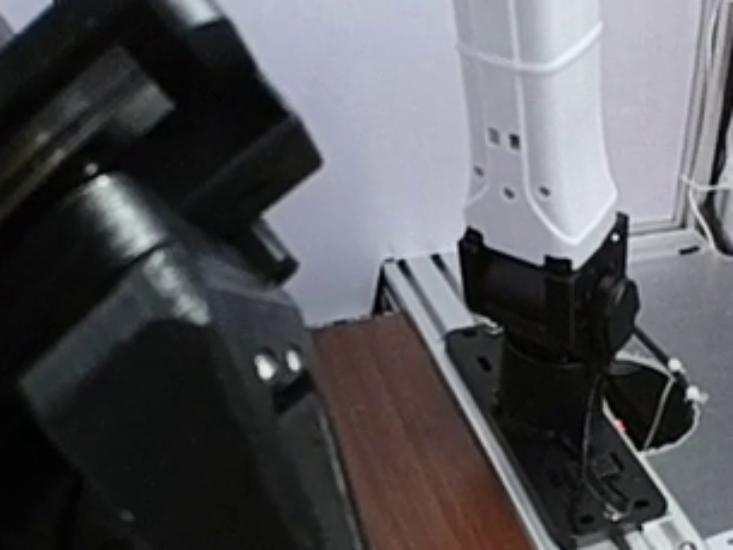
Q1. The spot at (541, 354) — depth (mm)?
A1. 435 mm.

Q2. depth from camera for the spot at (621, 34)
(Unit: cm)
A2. 60.7 cm.

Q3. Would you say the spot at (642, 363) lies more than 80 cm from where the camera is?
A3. No.

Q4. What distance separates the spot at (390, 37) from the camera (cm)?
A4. 58.1 cm.

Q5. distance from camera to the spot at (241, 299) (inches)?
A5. 3.4 in.

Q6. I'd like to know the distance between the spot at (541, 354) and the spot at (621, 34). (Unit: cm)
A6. 31.1 cm.

